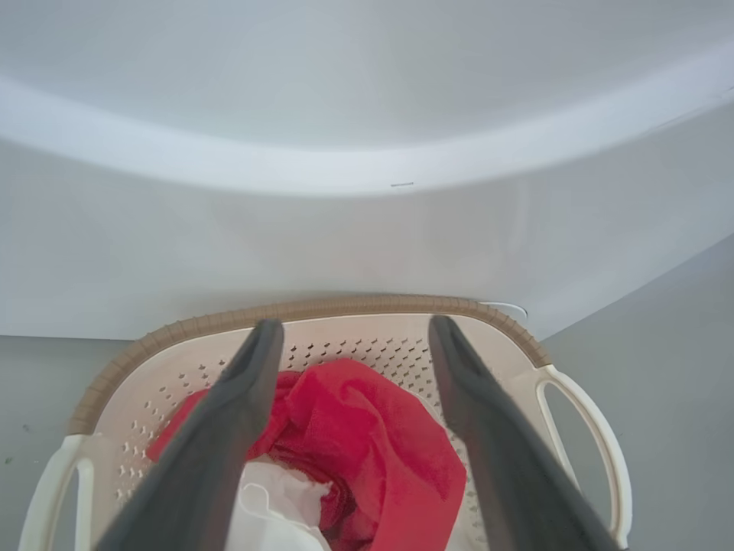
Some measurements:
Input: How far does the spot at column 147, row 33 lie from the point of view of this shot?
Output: That's 12.8 cm.
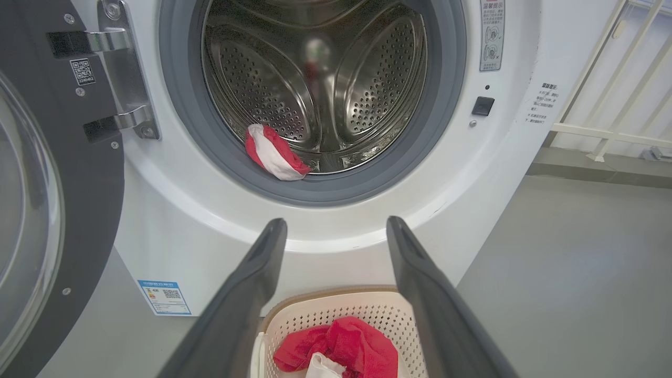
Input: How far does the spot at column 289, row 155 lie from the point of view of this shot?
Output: That's 39.3 cm.
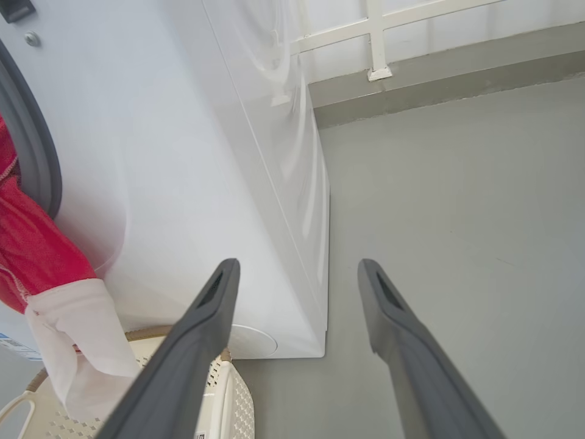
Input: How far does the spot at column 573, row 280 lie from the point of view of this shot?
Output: That's 42.4 cm.
